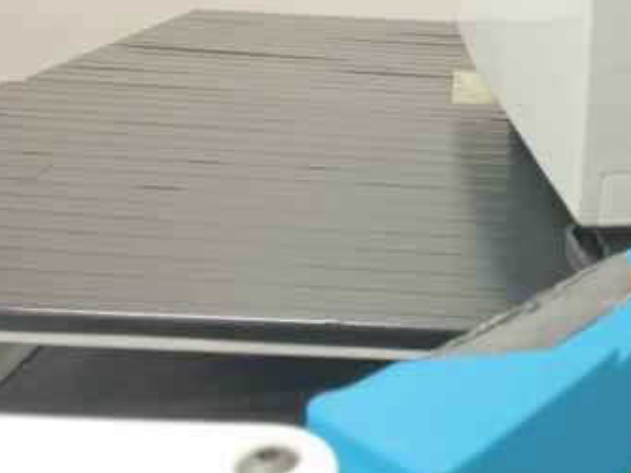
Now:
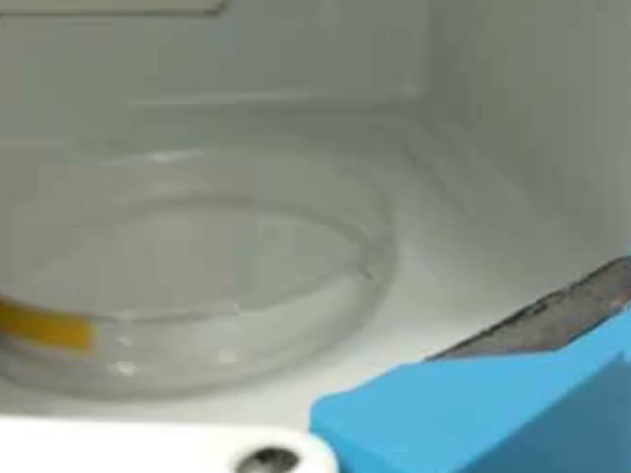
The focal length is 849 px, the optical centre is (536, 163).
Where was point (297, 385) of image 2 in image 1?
out of view
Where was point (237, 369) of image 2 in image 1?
out of view
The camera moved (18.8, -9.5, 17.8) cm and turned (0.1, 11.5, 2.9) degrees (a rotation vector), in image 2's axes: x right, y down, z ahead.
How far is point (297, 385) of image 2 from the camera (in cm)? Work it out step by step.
Match in image 1: out of view, so can't triangulate
Depth ≈ 18.0 cm
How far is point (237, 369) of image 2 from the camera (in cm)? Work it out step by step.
Match in image 1: out of view, so can't triangulate
Depth ≈ 17.5 cm
